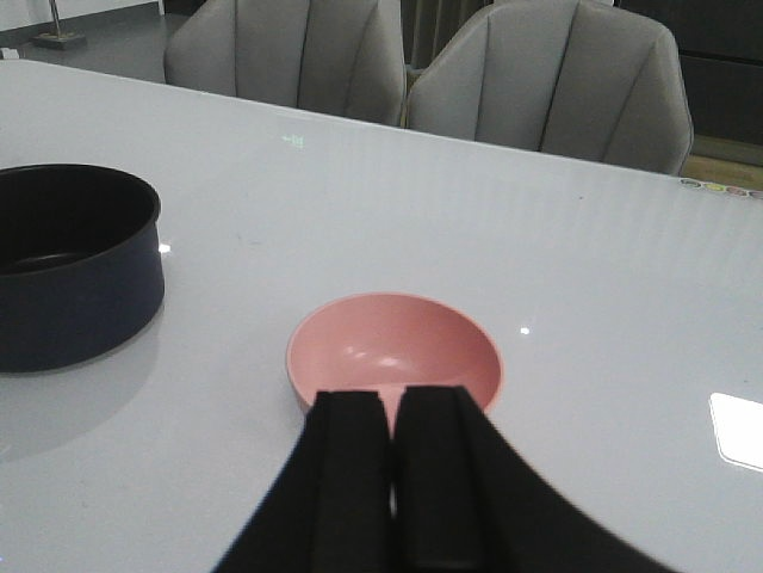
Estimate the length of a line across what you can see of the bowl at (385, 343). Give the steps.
Physical size ≈ 13.4 cm
Opposite edges: (286, 357), (498, 357)
Size in pixels = 498 − 286 = 212 px
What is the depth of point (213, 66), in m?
1.157
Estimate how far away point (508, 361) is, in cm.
46.0
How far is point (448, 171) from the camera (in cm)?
76.7
